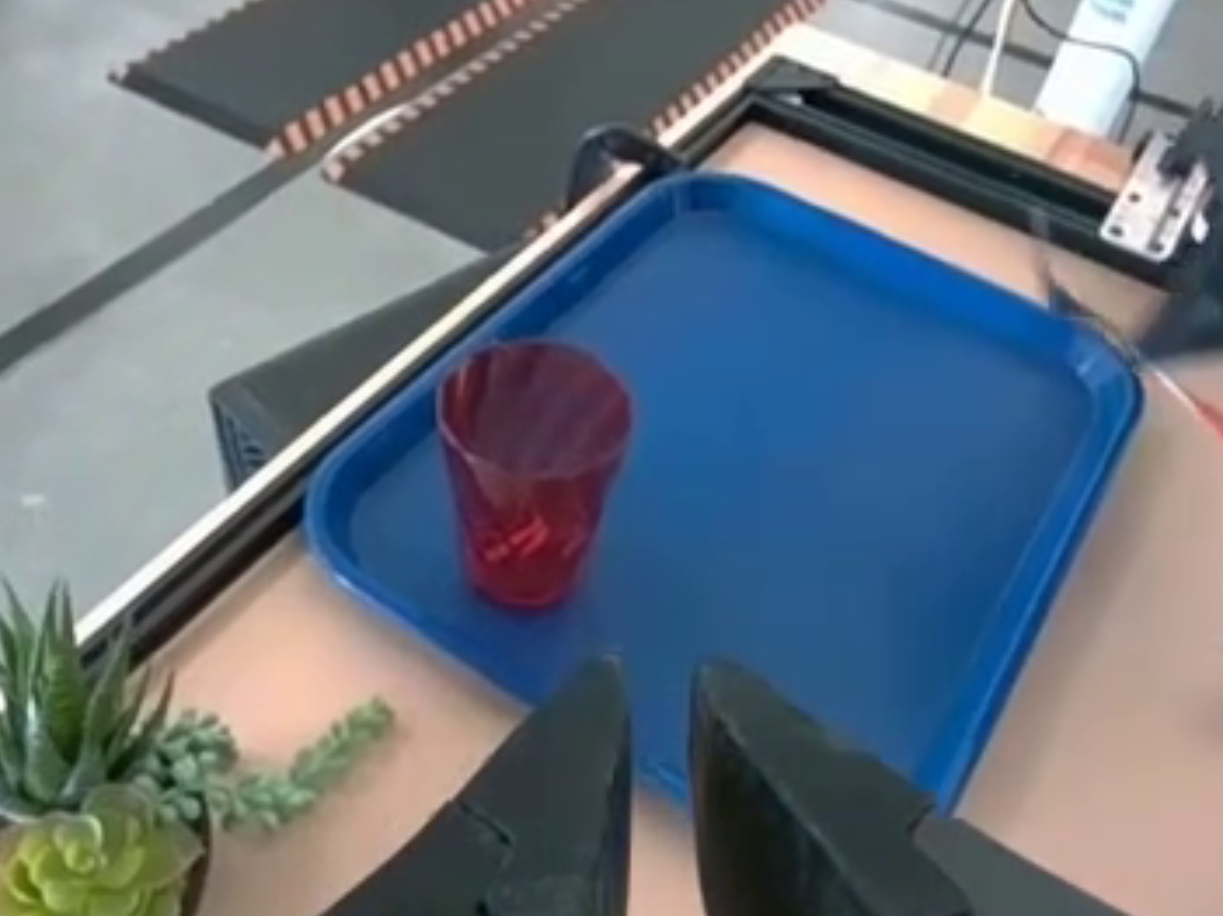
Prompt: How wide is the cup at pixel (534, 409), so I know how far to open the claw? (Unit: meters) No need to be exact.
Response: approximately 0.08 meters

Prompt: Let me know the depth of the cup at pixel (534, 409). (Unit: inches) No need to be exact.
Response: approximately 22 inches

